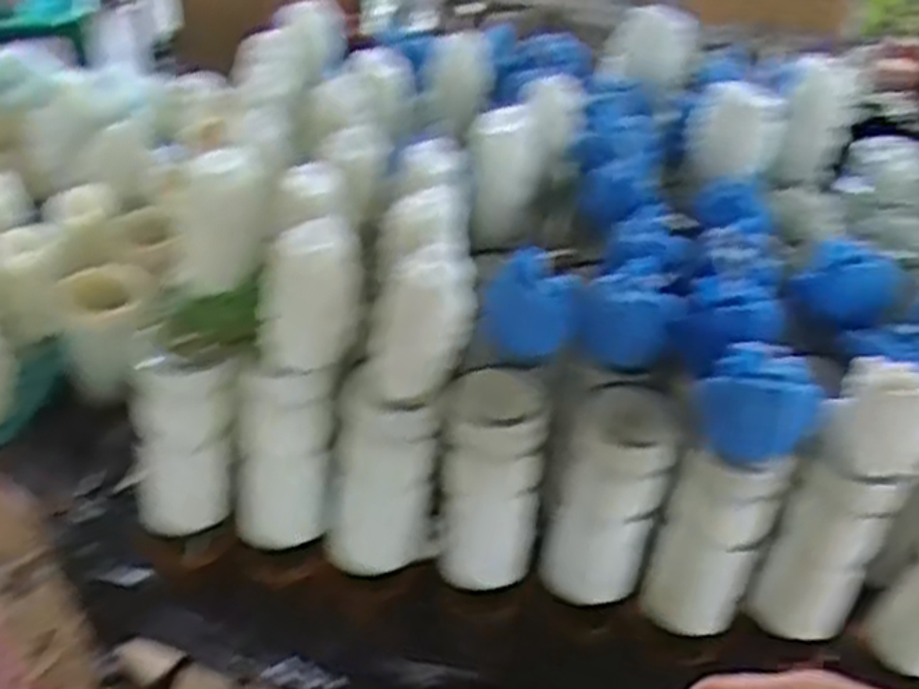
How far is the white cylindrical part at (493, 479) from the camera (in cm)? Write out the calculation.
Opposite edges: (503, 367), (476, 591)
Real span ≈ 16.6 cm
Apparent span = sqrt((503 - 476)^2 + (591 - 367)^2) = 226 px
Focal length ≈ 1020 px
Distance = focal length * real span / apparent span = 1020 * 16.6 / 226 = 74.9 cm
